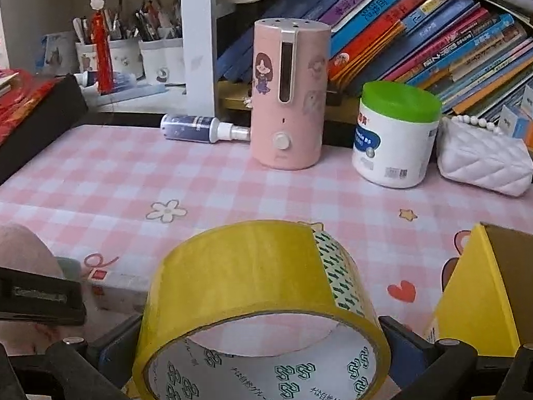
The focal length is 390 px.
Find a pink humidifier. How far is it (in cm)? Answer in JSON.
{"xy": [289, 102], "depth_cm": 38.4}
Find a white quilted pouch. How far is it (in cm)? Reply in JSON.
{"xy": [486, 164], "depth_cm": 38.9}
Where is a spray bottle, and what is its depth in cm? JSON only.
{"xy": [202, 127], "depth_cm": 46.7}
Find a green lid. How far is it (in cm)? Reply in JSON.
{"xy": [401, 102], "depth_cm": 36.4}
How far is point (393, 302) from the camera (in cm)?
28.7
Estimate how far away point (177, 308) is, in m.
0.10
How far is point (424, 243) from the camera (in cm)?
34.1
